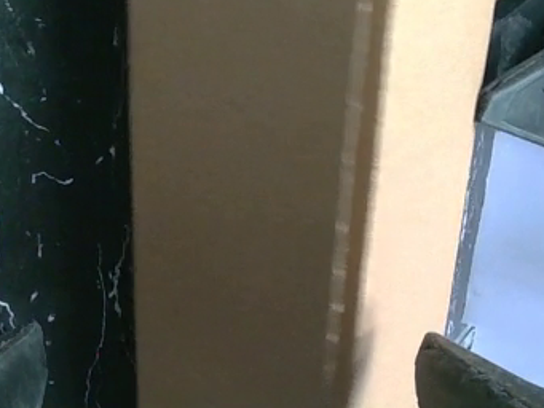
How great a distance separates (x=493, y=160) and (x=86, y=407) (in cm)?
64.3

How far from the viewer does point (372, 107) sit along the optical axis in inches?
4.56

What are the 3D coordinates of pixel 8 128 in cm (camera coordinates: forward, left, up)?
(14.0, 5.9, 1.7)

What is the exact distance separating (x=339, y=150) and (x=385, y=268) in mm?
35

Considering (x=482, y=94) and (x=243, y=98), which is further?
(x=482, y=94)

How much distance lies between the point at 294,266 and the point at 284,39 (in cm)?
4.4

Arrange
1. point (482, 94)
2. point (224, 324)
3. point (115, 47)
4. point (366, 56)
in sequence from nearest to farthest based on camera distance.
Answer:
point (366, 56) → point (224, 324) → point (115, 47) → point (482, 94)

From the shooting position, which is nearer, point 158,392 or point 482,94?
point 158,392

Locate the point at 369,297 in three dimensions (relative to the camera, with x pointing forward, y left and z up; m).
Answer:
(0.131, -0.020, -0.020)

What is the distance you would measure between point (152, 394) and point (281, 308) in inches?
1.88

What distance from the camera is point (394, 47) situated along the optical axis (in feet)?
0.384

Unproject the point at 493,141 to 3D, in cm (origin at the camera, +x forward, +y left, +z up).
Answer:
(72.7, -24.8, 6.9)

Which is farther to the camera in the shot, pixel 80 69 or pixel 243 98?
pixel 80 69

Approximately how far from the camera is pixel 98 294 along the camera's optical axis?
0.174 meters

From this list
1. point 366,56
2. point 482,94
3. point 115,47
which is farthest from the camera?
point 482,94

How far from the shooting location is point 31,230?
14.9 centimetres

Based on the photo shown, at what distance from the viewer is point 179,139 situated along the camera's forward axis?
0.132 metres

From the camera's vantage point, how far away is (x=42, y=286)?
0.507 feet

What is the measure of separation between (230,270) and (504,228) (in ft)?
2.183

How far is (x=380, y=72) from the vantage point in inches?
4.51

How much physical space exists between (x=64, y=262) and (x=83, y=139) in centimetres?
3.2

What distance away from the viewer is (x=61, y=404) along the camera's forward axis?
0.545 feet

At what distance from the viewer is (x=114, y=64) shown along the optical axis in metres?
0.167
